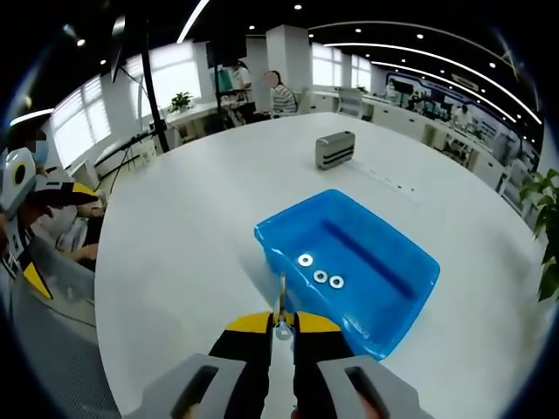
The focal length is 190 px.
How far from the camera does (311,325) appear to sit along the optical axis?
0.277 ft

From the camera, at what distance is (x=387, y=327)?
0.462 feet

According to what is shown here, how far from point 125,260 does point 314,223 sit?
11.76 inches

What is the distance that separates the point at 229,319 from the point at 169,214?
22.6 centimetres

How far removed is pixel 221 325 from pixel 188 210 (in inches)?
8.19

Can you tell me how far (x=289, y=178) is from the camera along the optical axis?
0.348 m

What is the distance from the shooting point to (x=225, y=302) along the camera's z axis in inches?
6.93

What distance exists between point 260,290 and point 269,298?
14mm

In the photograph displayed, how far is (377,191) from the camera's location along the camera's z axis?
0.311 meters

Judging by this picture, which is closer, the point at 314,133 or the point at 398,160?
the point at 398,160

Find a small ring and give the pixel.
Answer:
[284, 329]

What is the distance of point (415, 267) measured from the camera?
15.5 centimetres

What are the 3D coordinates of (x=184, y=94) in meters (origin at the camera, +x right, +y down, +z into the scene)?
(-1.486, -1.983, 2.030)

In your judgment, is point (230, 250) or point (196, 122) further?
point (196, 122)

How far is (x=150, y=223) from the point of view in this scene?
27.2cm

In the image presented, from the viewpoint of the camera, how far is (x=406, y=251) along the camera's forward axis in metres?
0.162

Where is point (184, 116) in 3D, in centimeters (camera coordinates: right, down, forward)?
(-101.0, -111.9, 149.6)

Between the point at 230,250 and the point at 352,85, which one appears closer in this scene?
the point at 230,250
